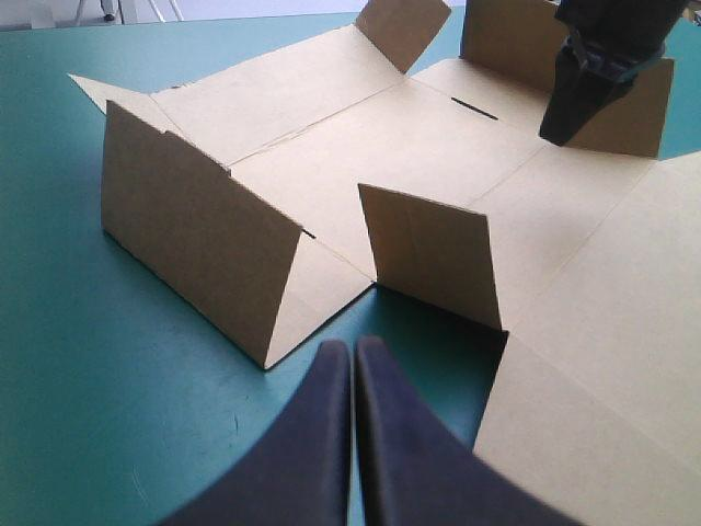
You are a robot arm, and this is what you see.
The long side wall at (198, 230) is at a depth of 32.6 cm.
The spot at pixel (684, 30) is at a depth of 80.8 cm.
The teal-green cover at (100, 374) is at a depth of 31.2 cm.
